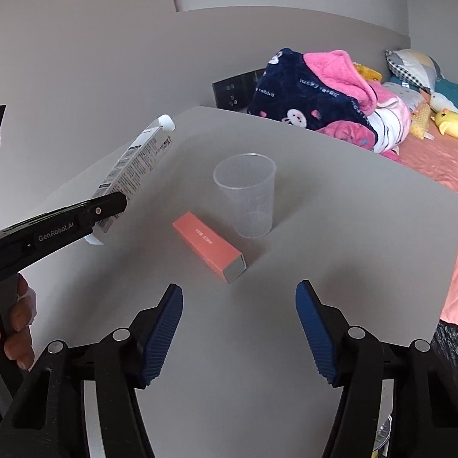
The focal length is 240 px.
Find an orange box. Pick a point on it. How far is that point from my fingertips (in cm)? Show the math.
Where the fingertips would meet: at (240, 293), depth: about 12.9 cm
Orange box: at (209, 246), depth: about 16.5 cm
Forward = object depth - fingertip depth = 16.5 - 12.9 = 3.6 cm
Right of the fingertips: about -2.1 cm
Down from the fingertips: about -2.4 cm
Total distance = sqrt(forward^2 + right^2 + down^2) = sqrt(3.6^2 + (-2.1)^2 + (-2.4)^2) = 4.8 cm
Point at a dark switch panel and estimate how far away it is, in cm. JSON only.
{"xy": [234, 88], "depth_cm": 48.4}
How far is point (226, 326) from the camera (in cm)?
14.4
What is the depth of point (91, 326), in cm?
15.3
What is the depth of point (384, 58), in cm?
101.8
